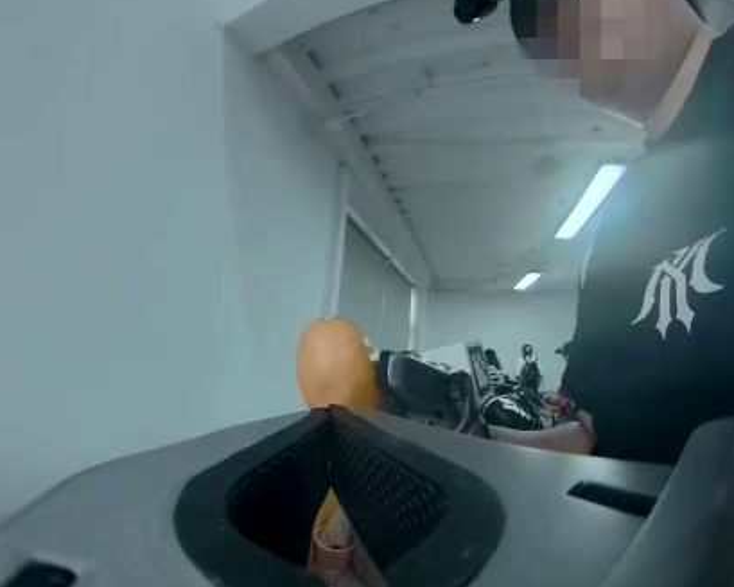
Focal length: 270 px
Between the food at (x=332, y=363) and the spot at pixel (x=377, y=90), the one that lies farther from the camera is the spot at pixel (x=377, y=90).
Relative to the camera, the spot at pixel (x=235, y=367) sits at a depth of 37.5 in.
Of the spot at pixel (x=535, y=160) and the spot at pixel (x=383, y=223), the one farther from the camera is the spot at pixel (x=383, y=223).
